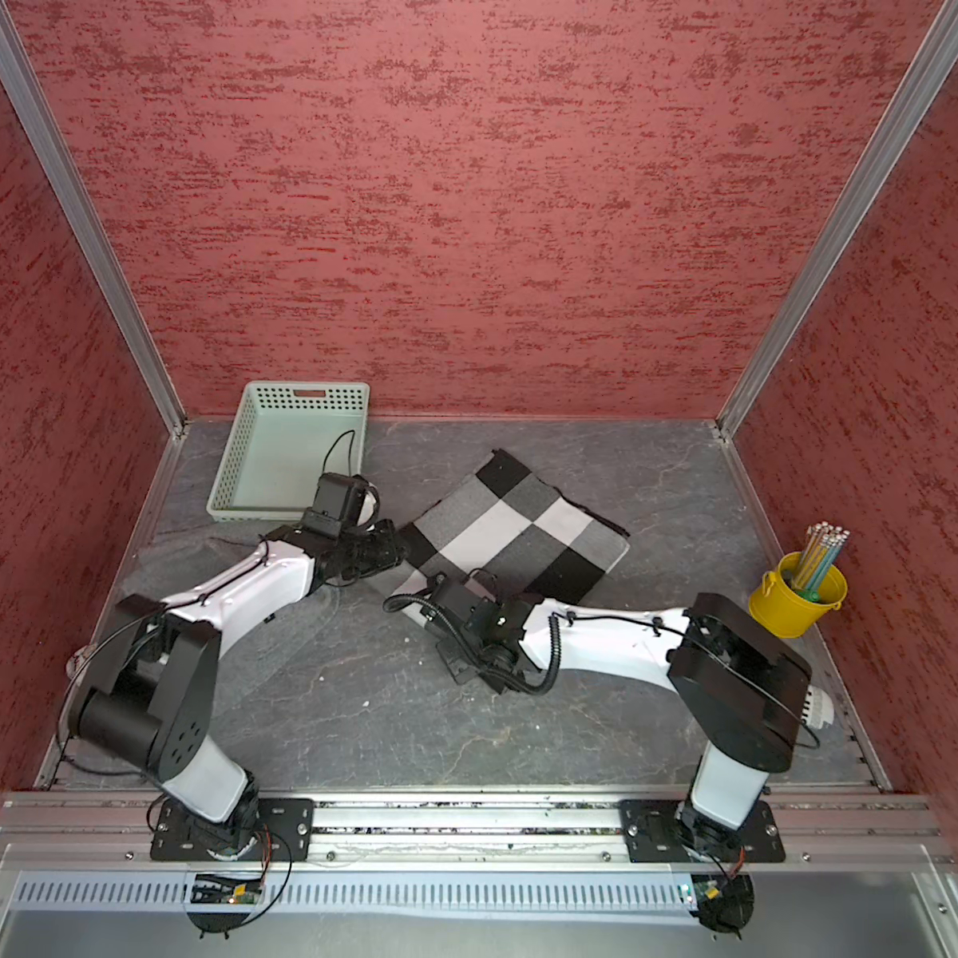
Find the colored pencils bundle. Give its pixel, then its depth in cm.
(822, 543), 84.8 cm
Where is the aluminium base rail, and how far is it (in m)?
(23, 831), 0.768 m
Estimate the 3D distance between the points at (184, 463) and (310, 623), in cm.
47.2
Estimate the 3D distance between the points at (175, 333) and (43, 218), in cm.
28.6
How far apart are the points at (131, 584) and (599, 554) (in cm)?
79.8
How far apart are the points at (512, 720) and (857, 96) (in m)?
1.00
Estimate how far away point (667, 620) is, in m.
0.52
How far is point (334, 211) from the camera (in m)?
0.91
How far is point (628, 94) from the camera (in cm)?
78.3
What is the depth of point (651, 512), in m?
1.09
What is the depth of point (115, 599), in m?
1.02
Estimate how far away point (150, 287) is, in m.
1.03
